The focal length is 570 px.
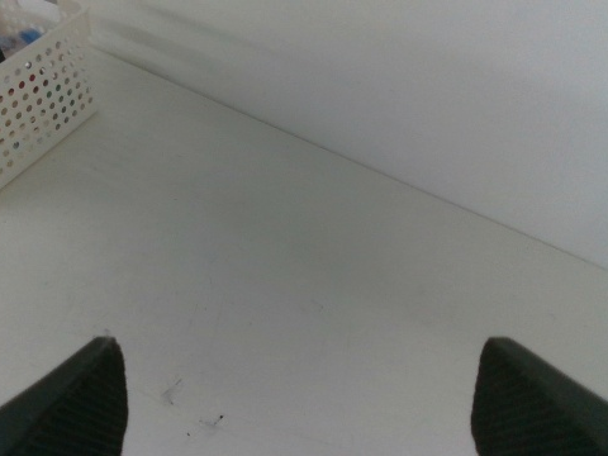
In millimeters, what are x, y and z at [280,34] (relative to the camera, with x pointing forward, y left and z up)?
(661, 27, 223)

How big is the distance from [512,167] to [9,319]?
1.751 feet

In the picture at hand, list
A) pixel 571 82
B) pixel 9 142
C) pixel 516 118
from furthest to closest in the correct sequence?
pixel 9 142 > pixel 516 118 > pixel 571 82

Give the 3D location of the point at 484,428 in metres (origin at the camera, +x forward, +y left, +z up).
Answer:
(0.115, -0.035, -0.039)

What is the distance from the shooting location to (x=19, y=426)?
0.08m

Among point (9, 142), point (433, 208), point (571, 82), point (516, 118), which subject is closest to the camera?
point (571, 82)

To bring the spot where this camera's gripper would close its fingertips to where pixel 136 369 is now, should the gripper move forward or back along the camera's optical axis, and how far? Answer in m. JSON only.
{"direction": "forward", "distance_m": 0.401}

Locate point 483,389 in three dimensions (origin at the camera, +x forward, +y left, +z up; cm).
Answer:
(11.5, -3.5, -3.2)

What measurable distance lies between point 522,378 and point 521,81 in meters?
0.51

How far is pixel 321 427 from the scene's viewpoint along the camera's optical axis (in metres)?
0.51

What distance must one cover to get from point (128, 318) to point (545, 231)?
0.46 meters

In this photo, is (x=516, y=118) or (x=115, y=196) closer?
(x=516, y=118)

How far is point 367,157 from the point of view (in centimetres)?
72.5

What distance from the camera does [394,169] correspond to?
71.6 cm

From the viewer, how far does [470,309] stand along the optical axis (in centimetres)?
60.5

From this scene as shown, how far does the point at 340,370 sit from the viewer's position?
21.41 inches

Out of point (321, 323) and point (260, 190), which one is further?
point (260, 190)

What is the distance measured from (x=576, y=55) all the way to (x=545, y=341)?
27.1 cm

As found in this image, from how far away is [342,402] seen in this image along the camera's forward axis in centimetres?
52.4

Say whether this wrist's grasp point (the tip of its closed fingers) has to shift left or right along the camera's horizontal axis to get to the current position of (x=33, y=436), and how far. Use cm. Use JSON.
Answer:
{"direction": "left", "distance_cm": 3.6}

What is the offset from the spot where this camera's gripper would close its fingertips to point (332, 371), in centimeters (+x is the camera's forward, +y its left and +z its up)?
(42.4, -2.7, -10.4)

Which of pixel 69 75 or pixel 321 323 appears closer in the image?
pixel 321 323

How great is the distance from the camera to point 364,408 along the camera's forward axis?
52.1cm

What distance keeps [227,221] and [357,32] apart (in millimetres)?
247

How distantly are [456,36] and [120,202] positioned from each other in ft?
1.30

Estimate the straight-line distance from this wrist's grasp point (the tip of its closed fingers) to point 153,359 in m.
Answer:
0.44

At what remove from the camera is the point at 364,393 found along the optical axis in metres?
0.53
